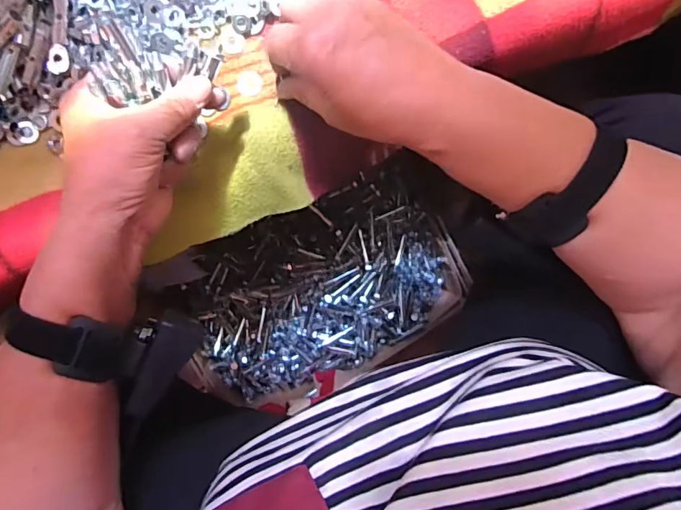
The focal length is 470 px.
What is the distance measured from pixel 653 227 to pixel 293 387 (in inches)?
21.01

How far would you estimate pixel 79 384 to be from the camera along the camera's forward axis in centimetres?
26.7

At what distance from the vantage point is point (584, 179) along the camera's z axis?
285 mm

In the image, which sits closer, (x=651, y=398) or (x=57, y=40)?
(x=651, y=398)

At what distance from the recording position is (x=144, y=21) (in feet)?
1.12

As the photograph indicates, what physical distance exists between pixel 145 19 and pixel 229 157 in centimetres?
11.7

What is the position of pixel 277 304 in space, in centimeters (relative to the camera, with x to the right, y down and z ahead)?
(-8.8, 6.7, 62.6)

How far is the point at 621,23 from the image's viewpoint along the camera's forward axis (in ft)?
1.35

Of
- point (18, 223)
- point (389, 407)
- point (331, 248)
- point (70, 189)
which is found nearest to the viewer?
point (70, 189)

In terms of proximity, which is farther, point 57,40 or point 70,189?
point 57,40

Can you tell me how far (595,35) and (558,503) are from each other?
1.206 feet

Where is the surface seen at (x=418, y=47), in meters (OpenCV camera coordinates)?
(0.046, -0.125, 0.285)

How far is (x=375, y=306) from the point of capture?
0.62 metres

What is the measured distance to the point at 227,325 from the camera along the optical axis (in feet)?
2.13

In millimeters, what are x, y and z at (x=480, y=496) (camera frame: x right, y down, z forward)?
(73, 129, 250)

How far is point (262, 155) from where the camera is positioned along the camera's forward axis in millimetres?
357

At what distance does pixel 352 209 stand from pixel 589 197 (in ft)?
1.24

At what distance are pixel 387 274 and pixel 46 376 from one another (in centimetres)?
45.9

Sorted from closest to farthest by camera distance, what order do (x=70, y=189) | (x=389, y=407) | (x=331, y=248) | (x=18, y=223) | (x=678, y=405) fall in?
(x=678, y=405) < (x=70, y=189) < (x=389, y=407) < (x=18, y=223) < (x=331, y=248)

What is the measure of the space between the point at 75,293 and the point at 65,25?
203mm

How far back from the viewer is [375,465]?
29.6cm

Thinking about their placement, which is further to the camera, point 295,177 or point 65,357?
point 295,177

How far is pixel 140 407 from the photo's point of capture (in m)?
0.30
